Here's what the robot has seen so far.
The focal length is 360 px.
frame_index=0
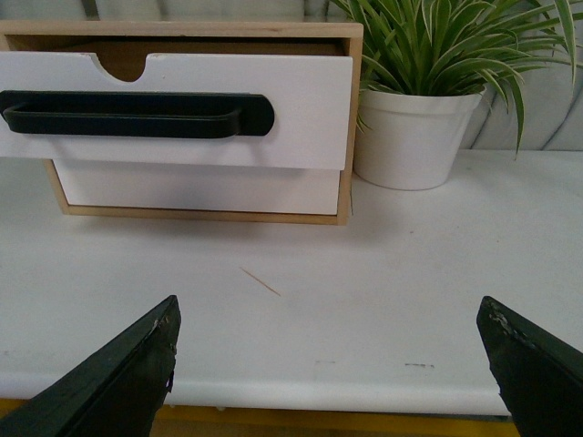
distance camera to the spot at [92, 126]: 0.276 metres
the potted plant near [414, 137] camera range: 0.463 metres
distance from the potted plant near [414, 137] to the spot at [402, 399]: 0.326 metres
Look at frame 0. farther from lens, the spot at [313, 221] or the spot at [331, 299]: the spot at [313, 221]
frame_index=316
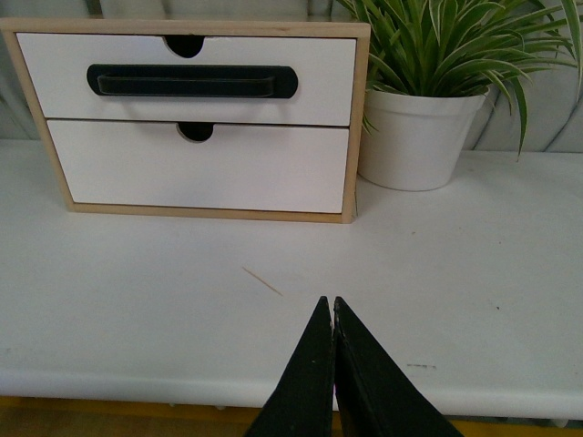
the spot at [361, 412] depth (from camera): 0.068 metres
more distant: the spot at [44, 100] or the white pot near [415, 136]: the white pot near [415, 136]
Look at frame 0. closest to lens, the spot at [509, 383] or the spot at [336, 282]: the spot at [509, 383]
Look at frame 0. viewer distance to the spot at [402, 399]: 0.249 metres
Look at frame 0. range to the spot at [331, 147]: 0.287 metres
